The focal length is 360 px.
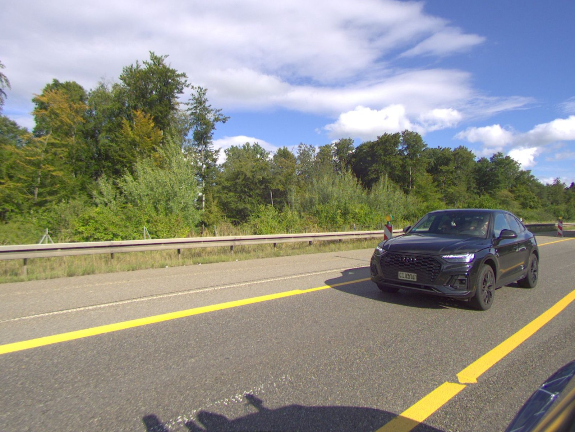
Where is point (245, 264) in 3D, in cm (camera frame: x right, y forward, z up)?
(-121, 1020, -134)

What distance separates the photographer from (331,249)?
49.5 ft

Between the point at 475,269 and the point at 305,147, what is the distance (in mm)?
67206

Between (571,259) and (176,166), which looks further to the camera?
(176,166)

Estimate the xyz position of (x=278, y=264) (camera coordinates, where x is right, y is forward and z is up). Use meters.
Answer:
(-0.26, 10.40, -1.36)

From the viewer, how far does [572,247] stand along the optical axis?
17.7 meters

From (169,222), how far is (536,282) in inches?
829

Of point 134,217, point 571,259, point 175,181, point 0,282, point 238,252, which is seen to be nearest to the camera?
point 0,282

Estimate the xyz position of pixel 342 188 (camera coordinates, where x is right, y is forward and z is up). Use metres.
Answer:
(6.51, 42.81, 3.11)

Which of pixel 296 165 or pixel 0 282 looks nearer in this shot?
pixel 0 282

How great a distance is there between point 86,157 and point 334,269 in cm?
5730

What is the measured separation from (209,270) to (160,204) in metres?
19.5

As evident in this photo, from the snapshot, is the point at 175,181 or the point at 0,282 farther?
the point at 175,181

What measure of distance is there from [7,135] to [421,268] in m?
69.5

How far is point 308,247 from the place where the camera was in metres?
14.6

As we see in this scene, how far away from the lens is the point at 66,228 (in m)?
20.4

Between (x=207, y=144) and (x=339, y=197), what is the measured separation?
35.6m

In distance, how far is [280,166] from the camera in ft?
243

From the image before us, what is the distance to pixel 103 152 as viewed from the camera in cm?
6452

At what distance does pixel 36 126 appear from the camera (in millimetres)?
57316

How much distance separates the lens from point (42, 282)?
7.19 metres

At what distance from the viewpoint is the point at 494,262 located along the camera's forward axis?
20.9 ft

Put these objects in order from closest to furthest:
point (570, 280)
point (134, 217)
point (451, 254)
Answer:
point (451, 254) → point (570, 280) → point (134, 217)
